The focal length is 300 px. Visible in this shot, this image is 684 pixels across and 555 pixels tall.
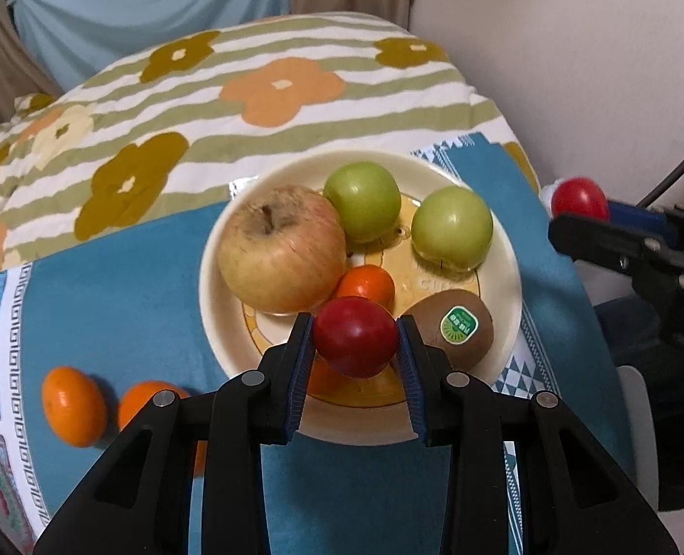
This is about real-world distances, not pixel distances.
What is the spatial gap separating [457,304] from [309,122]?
52.3 cm

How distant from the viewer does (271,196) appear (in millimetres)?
153

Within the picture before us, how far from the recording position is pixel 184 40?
681mm

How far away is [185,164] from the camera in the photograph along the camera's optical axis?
479mm

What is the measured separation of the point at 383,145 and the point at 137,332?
1.598 feet

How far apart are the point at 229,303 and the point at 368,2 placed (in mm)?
1412

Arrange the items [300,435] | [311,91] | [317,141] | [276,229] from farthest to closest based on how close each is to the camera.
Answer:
[311,91]
[317,141]
[300,435]
[276,229]

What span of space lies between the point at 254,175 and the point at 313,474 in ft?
1.53

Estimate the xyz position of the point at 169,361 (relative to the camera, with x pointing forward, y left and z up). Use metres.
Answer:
(0.178, 0.119, -0.060)

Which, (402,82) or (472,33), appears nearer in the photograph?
(402,82)

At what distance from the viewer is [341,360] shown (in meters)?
0.11

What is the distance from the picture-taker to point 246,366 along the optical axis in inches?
6.15

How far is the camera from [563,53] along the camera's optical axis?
0.43 meters

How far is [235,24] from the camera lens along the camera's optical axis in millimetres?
928

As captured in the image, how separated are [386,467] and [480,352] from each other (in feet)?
0.29

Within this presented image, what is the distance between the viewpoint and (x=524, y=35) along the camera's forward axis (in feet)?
1.65

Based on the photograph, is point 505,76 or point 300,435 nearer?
point 300,435

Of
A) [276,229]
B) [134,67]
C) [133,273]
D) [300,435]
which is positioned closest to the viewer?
[276,229]

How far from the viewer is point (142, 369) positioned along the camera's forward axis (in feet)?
0.57

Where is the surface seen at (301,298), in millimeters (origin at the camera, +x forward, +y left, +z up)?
(151, 20, -11)

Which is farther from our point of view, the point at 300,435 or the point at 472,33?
the point at 472,33

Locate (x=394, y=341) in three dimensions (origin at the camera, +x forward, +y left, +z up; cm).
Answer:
(11.0, -1.9, -2.4)
